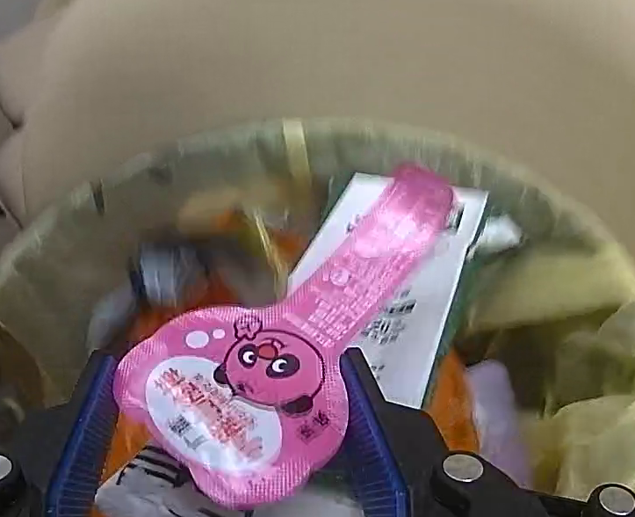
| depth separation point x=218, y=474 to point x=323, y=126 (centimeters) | 11.9 |
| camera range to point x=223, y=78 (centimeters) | 23.0 |
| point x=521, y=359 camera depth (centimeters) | 19.7 |
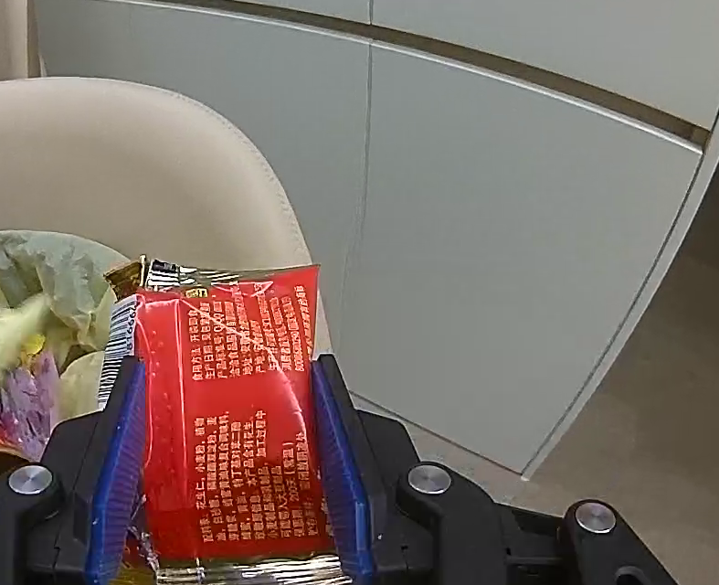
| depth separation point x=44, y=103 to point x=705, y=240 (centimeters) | 128.1 |
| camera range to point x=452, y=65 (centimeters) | 61.0 |
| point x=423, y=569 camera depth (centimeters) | 7.0 |
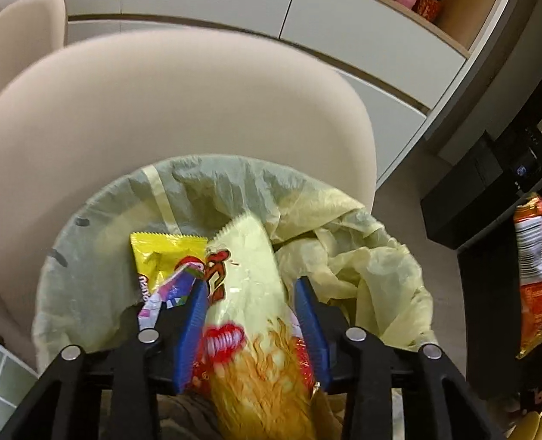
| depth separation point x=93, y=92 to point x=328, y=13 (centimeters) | 30.2 |
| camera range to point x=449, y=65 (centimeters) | 43.6 |
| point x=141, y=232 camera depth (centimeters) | 17.3 |
